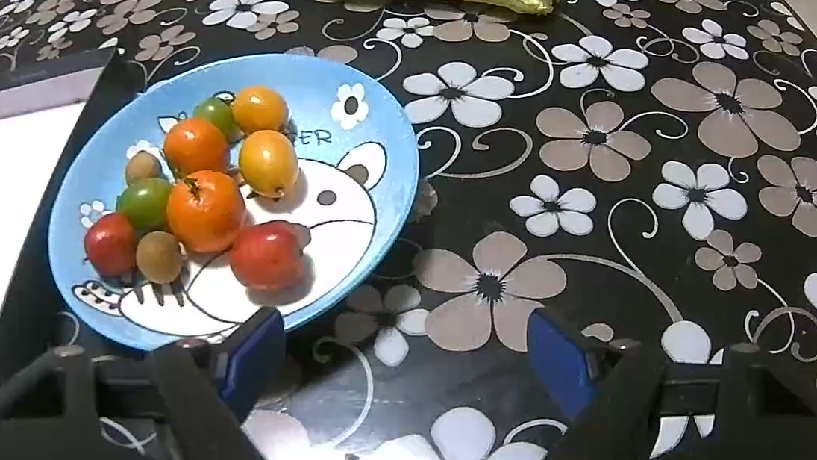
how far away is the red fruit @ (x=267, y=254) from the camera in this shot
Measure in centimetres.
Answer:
The red fruit @ (x=267, y=254) lies at roughly 23.8 centimetres from the camera.
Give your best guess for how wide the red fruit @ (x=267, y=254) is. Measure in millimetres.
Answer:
To fit around the red fruit @ (x=267, y=254), the fingers should spread 35 millimetres.
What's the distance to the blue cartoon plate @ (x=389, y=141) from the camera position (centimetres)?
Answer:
Measured from the camera, the blue cartoon plate @ (x=389, y=141) is 29.7 centimetres away.
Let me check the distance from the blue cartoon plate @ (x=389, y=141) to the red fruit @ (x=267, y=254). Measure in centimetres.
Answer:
distance from the blue cartoon plate @ (x=389, y=141) to the red fruit @ (x=267, y=254) is roughly 9.5 centimetres
